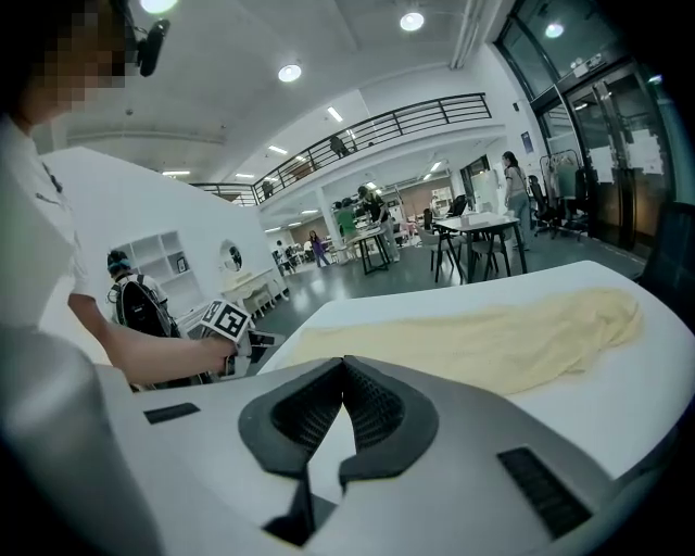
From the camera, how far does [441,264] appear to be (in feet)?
8.34

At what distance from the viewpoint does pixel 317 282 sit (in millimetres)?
3863

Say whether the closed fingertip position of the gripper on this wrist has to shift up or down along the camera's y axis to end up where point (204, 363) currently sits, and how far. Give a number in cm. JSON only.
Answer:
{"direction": "down", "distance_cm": 12.7}

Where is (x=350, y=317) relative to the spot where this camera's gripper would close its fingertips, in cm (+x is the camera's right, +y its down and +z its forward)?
(2.8, 10.0, 46.0)

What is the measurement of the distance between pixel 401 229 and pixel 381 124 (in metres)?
3.15

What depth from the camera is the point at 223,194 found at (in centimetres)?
414.7

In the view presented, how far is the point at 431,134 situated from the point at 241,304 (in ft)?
18.01

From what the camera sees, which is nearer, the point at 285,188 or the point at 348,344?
the point at 348,344

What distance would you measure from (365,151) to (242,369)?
189.89 inches

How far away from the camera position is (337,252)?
4937 millimetres

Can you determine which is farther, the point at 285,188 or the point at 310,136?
the point at 310,136

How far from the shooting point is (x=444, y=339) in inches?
13.05

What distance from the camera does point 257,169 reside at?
7.08 m

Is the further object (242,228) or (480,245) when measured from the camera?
(242,228)

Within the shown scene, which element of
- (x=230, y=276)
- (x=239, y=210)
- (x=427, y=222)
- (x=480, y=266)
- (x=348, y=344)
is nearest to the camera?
(x=348, y=344)

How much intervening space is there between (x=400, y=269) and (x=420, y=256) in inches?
28.40

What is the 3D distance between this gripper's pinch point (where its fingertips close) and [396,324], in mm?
385

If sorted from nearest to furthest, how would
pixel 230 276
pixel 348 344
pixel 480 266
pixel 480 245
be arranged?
1. pixel 348 344
2. pixel 480 245
3. pixel 480 266
4. pixel 230 276

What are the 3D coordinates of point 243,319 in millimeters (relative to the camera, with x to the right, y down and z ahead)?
(-212, 96, 309)

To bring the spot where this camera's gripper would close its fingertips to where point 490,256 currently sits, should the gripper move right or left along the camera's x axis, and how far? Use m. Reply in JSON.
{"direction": "right", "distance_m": 1.492}

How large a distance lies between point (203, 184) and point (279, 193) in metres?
2.31

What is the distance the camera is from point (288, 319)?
2.48 meters

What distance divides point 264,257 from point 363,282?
90.26 inches

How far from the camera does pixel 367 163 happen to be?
3858 mm

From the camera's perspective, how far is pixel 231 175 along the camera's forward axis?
657.1 centimetres

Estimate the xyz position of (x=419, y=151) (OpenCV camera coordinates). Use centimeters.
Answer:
(196.8, -320.8, 348.8)

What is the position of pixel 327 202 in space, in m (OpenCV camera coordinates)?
(-0.497, -2.116, 4.609)
